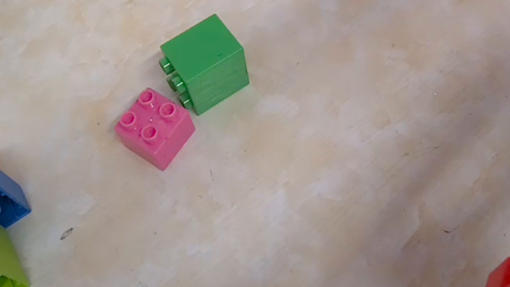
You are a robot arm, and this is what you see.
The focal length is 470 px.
which direction does the pink brick at [156, 126] have to move sideways to be centered in the pic?
Answer: right
Is a gripper opening of 0.06 m too small to fit around the pink brick at [156, 126]? (Y/N)
Answer: N
